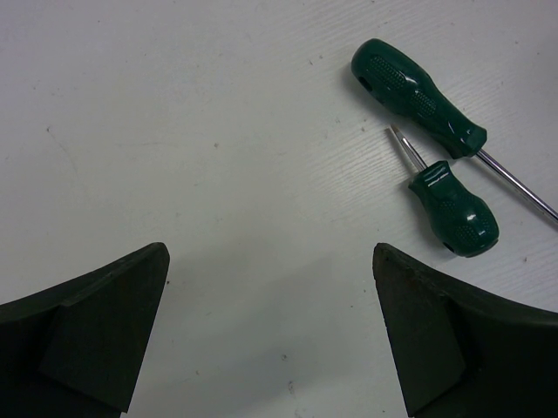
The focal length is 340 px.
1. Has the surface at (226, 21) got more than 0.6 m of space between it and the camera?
Nope
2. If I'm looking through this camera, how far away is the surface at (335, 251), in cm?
22.8 cm
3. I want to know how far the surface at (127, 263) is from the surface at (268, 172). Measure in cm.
13.1 cm
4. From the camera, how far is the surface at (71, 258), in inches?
9.4 in
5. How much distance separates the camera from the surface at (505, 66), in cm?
22.3 cm
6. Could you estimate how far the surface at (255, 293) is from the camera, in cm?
23.0 cm
